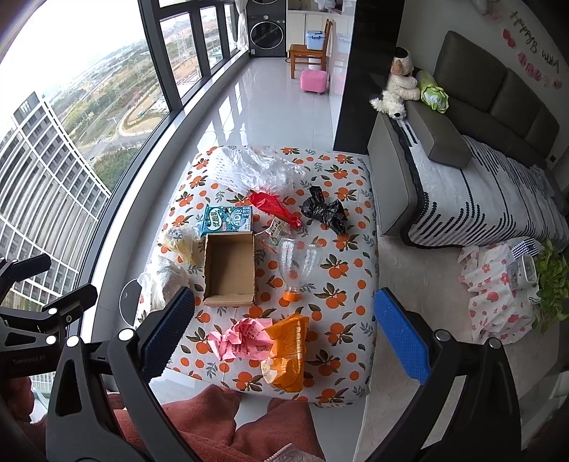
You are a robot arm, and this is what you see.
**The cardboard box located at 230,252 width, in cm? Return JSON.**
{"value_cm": 10.4}

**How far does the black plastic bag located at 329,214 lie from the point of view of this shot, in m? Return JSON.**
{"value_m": 0.440}

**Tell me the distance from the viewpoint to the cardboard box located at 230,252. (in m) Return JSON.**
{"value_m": 0.449}

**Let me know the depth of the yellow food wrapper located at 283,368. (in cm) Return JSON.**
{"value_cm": 27.5}

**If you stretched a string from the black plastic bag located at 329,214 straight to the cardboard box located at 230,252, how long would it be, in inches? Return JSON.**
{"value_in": 8.7}

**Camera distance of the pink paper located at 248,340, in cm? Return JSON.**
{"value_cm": 32.9}

